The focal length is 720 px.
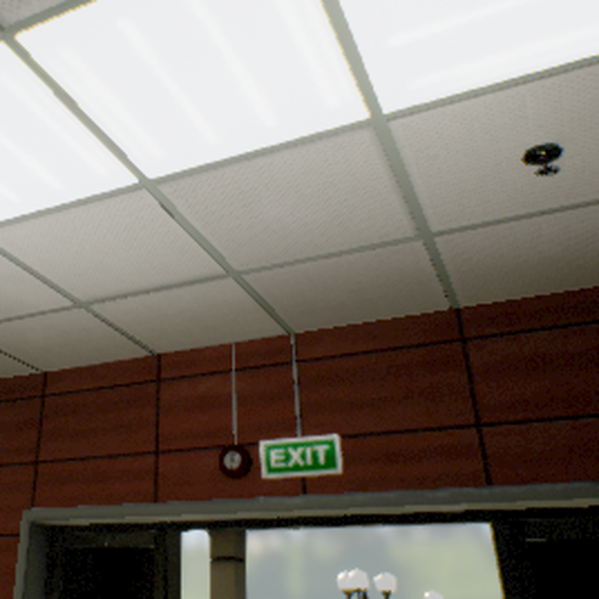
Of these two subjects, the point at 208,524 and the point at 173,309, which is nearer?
the point at 173,309

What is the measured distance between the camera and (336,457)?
175 inches

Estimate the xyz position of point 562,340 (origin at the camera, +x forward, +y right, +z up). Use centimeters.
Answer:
(434, 137, -21)

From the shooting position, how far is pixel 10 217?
3220 mm

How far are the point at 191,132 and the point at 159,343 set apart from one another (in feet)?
7.71

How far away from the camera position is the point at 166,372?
5.00m

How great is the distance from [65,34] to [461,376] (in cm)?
304

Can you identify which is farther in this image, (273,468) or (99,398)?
(99,398)

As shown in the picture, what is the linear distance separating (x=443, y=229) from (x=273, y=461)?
1.81m

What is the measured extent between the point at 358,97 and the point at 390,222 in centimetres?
96

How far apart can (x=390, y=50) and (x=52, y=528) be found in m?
4.18

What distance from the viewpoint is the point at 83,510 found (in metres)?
4.77

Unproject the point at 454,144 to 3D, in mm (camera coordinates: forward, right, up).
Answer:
(3004, 581, 622)

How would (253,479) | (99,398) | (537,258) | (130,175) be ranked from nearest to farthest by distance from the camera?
(130,175) < (537,258) < (253,479) < (99,398)

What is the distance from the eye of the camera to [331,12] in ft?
7.54

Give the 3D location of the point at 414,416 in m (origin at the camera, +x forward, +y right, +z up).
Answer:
(4.41, 0.61, -0.66)

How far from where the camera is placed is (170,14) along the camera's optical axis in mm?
2199

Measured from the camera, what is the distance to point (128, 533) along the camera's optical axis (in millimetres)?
4904

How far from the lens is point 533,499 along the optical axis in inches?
160

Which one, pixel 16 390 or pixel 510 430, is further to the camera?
pixel 16 390

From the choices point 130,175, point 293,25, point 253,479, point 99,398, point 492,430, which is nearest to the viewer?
point 293,25

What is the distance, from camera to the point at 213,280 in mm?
4005

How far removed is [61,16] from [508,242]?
8.14 feet
